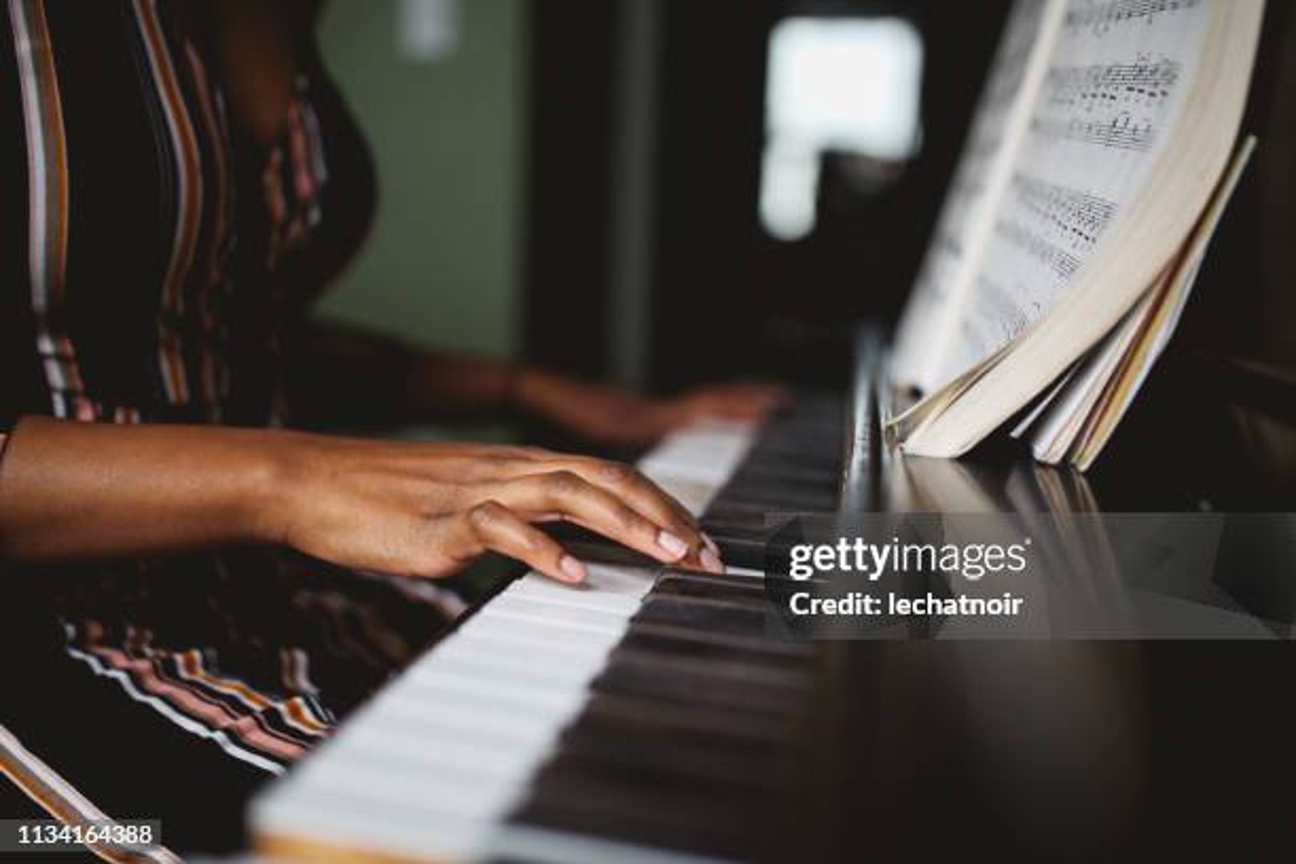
Please estimate how far the white piano key at (541, 632) lies from the black piano key at (702, 685).
Answer: Just about 3 inches.
